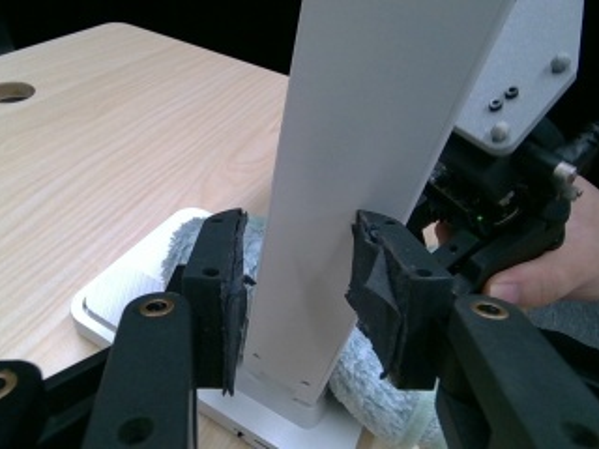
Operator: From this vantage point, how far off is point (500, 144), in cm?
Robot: approx. 16.0 centimeters
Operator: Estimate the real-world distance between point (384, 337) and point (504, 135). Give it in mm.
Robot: approx. 108 millimeters
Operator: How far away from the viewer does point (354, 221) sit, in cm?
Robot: approx. 11.6 centimeters
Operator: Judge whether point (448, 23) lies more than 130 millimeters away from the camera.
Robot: nope
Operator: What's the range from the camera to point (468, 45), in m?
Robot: approx. 0.080 meters
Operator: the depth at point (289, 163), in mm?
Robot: approx. 110 millimeters
